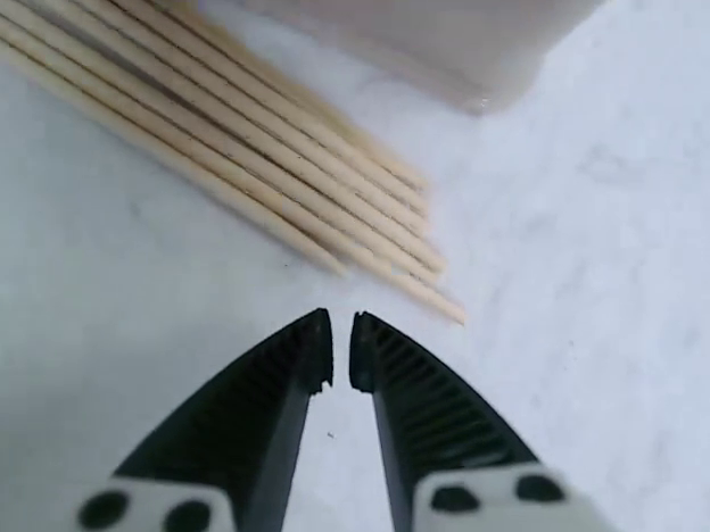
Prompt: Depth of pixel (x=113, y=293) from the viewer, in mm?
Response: 170

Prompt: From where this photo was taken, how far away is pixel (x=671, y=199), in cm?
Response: 16.8

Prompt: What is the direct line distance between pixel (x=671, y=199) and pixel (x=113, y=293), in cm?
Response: 18.6

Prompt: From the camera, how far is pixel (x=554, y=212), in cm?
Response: 16.6

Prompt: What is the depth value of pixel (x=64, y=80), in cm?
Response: 17.1

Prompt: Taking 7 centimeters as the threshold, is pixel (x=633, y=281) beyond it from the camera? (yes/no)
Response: yes

